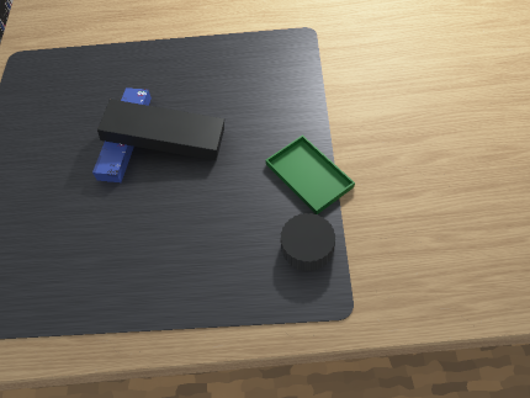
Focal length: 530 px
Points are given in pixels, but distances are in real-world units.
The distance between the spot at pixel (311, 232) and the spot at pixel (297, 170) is 9.9 centimeters.
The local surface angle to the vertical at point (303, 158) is 90 deg.
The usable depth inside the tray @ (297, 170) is 0.8 centimeters.
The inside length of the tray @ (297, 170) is 9.0 centimeters.
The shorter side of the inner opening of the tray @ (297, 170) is 5.5 centimeters.
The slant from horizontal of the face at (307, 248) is 0 deg.
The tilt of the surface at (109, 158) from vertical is 90 deg.
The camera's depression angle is 58 deg.
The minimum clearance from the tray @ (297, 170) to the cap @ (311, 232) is 1.2 centimeters.
